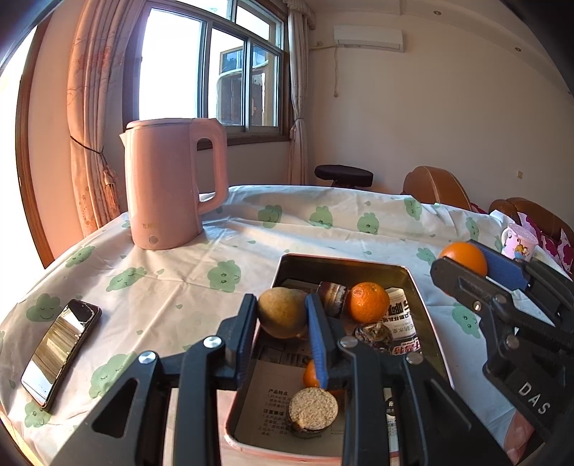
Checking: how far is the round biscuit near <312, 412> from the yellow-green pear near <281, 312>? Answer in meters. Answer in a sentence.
distance from the round biscuit near <312, 412> to the yellow-green pear near <281, 312> is roughly 0.075 m
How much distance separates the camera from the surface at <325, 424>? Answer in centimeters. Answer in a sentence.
Seen from the camera, the surface at <325, 424> lies at a depth of 10.0 cm.
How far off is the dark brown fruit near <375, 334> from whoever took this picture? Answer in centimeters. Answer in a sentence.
The distance between the lens and the dark brown fruit near <375, 334> is 16.9 cm.
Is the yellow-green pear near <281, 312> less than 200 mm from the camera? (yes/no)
yes
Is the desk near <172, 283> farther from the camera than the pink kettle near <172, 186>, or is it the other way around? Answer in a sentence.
Between the desk near <172, 283> and the pink kettle near <172, 186>, the object deeper in the scene is the pink kettle.
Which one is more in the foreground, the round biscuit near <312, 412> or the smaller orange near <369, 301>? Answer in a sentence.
Comparing the round biscuit near <312, 412> with the smaller orange near <369, 301>, the nearer to the camera is the round biscuit.
